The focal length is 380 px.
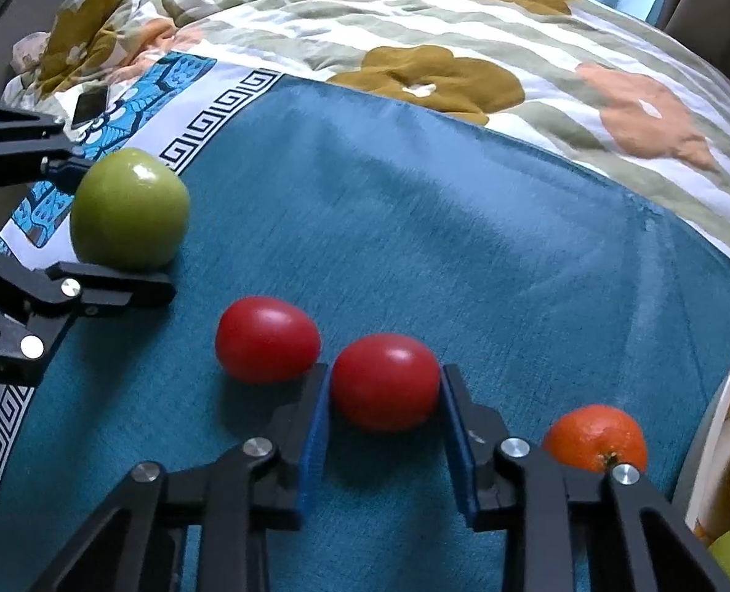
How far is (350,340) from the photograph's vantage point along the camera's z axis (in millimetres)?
137

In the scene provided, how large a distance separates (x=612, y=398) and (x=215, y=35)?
86.4cm

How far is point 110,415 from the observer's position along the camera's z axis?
12.7 centimetres

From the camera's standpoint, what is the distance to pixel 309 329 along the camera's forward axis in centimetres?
12.3

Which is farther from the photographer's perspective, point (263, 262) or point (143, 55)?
point (143, 55)

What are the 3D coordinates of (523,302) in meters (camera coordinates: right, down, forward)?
(0.062, 0.003, 0.139)

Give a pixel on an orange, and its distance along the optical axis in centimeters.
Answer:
(597, 436), 9.1 centimeters

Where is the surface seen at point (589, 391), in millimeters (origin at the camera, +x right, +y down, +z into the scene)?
(85, 37, 123)

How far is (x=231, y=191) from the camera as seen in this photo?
0.170m

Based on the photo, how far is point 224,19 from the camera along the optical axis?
0.632 m

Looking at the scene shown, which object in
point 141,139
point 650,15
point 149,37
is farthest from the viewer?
point 650,15

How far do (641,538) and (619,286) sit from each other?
0.125 meters

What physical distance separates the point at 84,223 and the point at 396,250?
126 millimetres

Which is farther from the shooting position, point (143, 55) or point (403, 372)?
point (143, 55)

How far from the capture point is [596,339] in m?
0.131

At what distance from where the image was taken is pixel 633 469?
6.0cm

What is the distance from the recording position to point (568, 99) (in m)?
0.455

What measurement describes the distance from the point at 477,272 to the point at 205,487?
122 mm
